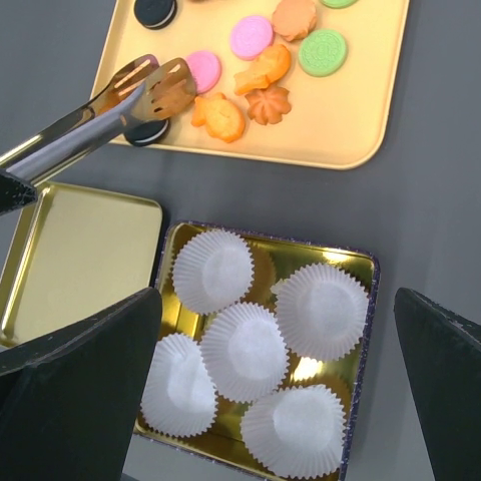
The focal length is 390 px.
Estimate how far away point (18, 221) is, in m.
0.411
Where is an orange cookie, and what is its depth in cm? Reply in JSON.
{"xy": [294, 19], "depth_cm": 35.6}
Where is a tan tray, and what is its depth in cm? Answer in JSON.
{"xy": [334, 127], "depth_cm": 34.5}
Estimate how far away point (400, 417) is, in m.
0.299
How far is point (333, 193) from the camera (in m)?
0.338
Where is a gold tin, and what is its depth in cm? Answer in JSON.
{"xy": [220, 445], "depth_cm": 30.4}
